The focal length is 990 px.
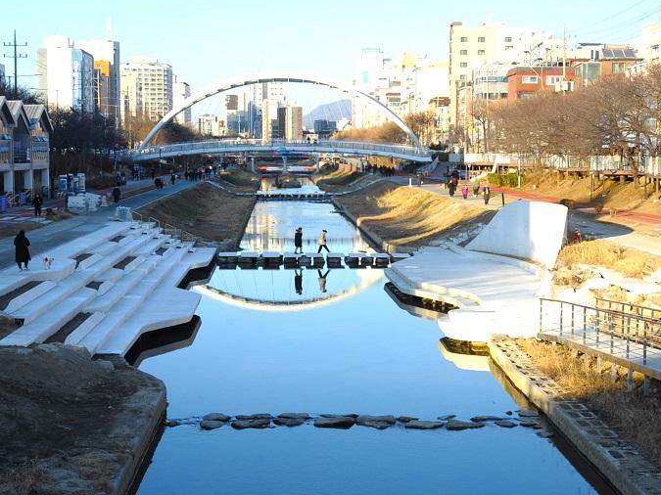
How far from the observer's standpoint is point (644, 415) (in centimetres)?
1697

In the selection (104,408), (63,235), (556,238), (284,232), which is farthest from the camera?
(284,232)

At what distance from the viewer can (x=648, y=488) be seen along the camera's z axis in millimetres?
13934

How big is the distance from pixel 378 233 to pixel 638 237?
26115 mm

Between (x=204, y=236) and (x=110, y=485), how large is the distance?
42470mm

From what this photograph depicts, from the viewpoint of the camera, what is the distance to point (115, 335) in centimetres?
2448

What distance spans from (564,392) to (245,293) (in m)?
19.4

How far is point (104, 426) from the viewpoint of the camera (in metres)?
16.5

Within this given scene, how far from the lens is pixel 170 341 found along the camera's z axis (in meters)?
27.6

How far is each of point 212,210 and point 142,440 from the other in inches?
2404

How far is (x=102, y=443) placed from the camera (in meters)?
15.4

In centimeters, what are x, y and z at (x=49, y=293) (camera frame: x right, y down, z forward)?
(-729, 121, 2536)

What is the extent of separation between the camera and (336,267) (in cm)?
4502

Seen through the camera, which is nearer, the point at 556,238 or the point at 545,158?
the point at 556,238

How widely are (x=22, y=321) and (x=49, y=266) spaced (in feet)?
20.2

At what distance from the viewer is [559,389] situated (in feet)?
66.2

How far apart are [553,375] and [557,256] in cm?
1153

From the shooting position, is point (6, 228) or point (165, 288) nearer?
point (165, 288)

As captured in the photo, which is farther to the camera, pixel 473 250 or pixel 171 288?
pixel 473 250

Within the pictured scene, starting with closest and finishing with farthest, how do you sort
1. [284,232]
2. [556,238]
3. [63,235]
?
1. [556,238]
2. [63,235]
3. [284,232]

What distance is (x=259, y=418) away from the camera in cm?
1925

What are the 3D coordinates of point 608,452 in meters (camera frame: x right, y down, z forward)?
(4.42, 3.26, 15.76)

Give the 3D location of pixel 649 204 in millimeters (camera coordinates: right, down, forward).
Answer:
(15838, -2111, 49372)
